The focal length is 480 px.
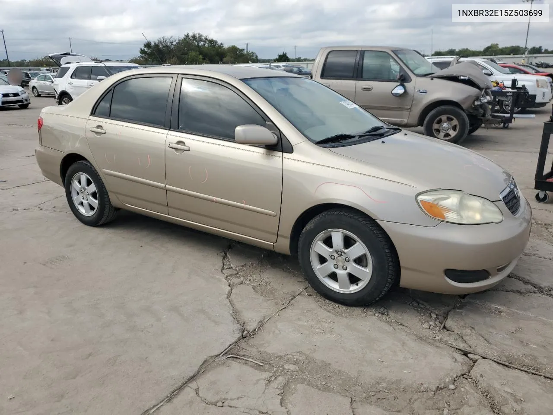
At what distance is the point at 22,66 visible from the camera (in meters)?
55.1

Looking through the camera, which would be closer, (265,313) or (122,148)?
(265,313)

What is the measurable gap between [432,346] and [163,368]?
1618 mm

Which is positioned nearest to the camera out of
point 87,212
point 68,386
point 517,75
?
point 68,386

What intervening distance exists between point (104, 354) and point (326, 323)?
1410mm

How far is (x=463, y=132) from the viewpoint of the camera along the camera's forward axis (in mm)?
9352

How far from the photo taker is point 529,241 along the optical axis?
15.1 feet

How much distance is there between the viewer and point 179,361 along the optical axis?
9.21 ft

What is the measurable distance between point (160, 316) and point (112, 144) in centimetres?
192

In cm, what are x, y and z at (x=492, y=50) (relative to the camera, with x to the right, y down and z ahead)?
(3285, -2379, 7288)

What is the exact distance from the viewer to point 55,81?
16906 millimetres

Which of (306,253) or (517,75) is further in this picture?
(517,75)

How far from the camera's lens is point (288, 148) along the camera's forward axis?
3496 mm

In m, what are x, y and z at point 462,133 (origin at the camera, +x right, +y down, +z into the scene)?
(3.63, -1.45, 9.38)

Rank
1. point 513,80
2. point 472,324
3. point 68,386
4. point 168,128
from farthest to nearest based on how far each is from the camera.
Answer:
point 513,80 > point 168,128 > point 472,324 > point 68,386

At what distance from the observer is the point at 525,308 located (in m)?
3.38

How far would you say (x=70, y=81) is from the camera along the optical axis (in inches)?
642

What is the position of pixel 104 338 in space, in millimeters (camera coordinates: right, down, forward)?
(-1086, 827, 3035)

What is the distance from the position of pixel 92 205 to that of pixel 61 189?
79.0 inches

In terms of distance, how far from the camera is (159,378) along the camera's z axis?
8.73 feet

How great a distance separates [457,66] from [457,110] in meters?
1.11

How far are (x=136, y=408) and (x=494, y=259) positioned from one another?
2289mm
